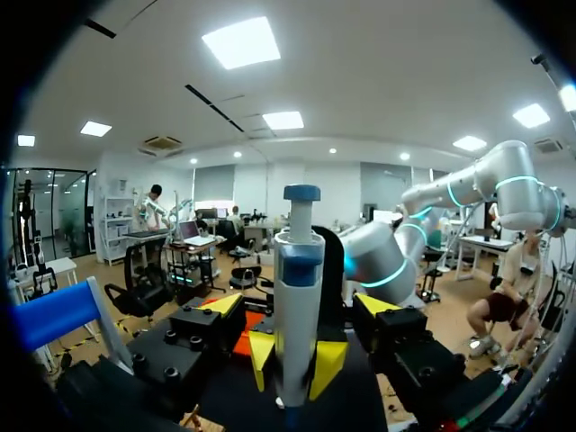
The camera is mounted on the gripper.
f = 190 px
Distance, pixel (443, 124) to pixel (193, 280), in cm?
Roughly 455.2 cm.

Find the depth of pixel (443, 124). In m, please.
I'd say 2.116 m.

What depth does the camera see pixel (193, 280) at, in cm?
Roughly 231.3 cm.

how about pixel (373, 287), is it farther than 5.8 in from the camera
yes

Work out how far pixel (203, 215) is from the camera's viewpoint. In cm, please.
It's roughly 539.3 cm from the lens.

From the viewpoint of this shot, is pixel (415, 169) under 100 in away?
no

